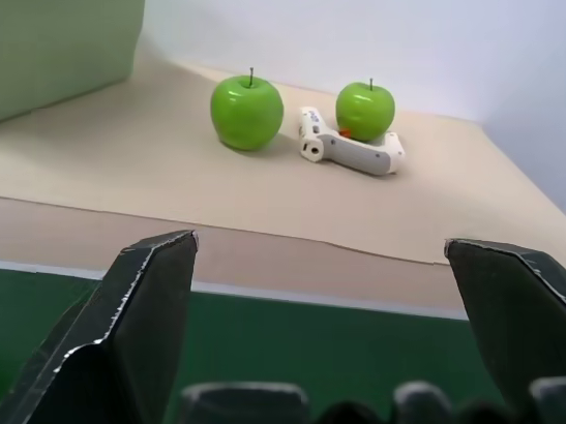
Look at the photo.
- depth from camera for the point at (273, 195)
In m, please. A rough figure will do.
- 0.37 metres
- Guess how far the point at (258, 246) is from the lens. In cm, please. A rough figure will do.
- 31 centimetres
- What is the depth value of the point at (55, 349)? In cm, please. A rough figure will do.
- 6 centimetres
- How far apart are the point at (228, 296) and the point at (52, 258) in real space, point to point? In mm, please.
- 130 millimetres
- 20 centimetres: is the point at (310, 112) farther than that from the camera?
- yes
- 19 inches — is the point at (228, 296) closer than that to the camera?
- yes
